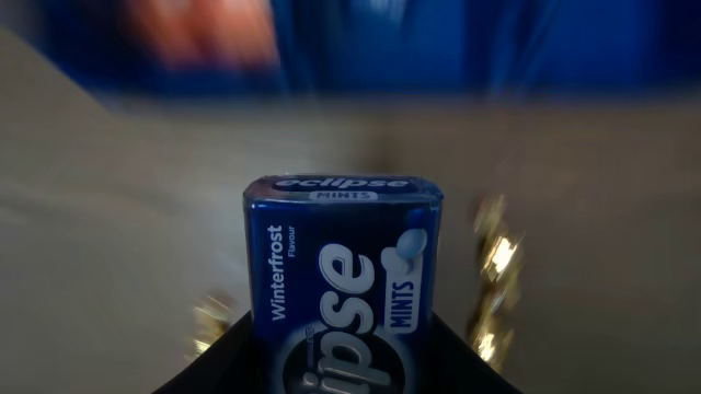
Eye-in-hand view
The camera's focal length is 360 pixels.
Report the depth value at the mint tin at [342, 275].
A. 29.8 cm
B. 6.6 cm
C. 14.0 cm
D. 63.3 cm
Answer: B
What distance is the point at [360, 53] from the camera at?
A. 19.1 cm
B. 30.9 cm
Answer: A
Need depth of the point at [438, 25] from the camera.
A. 28.0 cm
B. 41.7 cm
C. 18.9 cm
Answer: C
